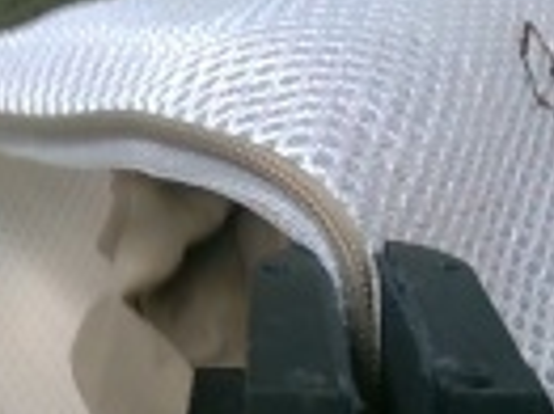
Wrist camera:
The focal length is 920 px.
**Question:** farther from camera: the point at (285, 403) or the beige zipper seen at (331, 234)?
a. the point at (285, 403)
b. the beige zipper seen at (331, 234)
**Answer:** b.

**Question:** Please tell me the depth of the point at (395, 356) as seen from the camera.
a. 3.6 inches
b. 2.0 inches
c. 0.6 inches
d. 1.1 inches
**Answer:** a.

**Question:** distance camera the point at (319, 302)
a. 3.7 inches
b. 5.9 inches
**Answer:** a.

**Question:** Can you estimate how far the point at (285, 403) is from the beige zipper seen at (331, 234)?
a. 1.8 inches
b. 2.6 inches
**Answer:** a.

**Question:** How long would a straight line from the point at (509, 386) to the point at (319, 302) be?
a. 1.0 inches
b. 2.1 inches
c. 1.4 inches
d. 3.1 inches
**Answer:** a.

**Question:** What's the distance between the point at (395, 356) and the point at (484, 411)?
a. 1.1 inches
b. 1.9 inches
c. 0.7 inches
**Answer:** c.

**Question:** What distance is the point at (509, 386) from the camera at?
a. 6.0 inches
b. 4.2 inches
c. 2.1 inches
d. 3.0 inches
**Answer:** d.

